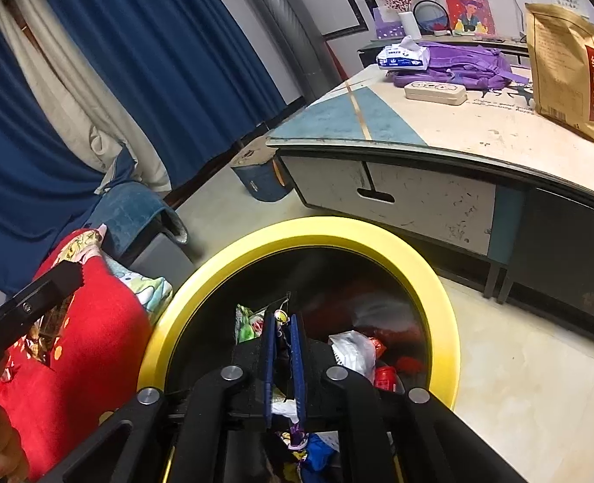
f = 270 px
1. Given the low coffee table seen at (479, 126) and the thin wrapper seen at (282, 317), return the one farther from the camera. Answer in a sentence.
The farther one is the low coffee table.
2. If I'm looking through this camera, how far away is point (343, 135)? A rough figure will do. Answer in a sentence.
Point (343, 135) sits about 55cm away.
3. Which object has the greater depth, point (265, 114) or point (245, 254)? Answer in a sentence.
Point (265, 114) is farther.
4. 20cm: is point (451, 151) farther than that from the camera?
Yes
